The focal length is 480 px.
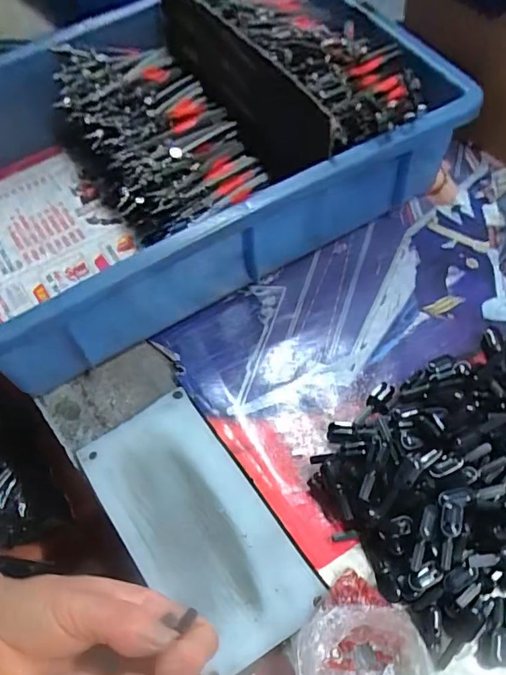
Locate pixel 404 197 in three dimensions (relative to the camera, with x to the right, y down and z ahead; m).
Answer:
(0.135, -0.103, 0.480)

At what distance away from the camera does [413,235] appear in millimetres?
473

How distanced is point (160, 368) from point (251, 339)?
7.7cm

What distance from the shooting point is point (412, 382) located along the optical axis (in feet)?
1.184

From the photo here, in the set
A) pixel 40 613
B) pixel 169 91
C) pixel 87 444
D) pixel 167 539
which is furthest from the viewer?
pixel 169 91

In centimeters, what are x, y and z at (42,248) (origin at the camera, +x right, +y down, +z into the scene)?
(-18.7, -5.9, 50.3)

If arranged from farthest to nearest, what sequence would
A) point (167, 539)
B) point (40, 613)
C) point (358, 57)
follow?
point (358, 57)
point (167, 539)
point (40, 613)

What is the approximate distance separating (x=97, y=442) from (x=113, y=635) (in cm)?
18.5

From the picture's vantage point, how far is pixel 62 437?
0.375 meters

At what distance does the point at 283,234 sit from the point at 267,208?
37 mm

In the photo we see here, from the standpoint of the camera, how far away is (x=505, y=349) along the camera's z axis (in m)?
0.372

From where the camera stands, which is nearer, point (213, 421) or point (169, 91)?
point (213, 421)

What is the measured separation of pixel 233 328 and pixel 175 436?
0.112 metres

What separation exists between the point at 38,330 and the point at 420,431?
263 millimetres

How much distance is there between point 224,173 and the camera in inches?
18.51

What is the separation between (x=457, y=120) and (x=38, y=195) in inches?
14.92

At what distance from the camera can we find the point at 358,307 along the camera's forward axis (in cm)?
42.9

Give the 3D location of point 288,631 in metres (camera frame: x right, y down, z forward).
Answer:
(0.021, 0.182, 0.257)

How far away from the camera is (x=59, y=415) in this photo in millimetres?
389

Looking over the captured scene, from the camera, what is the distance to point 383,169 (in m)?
0.432

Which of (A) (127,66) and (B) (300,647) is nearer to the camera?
(B) (300,647)

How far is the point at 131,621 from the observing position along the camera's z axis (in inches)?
7.61

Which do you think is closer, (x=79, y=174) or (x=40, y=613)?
(x=40, y=613)
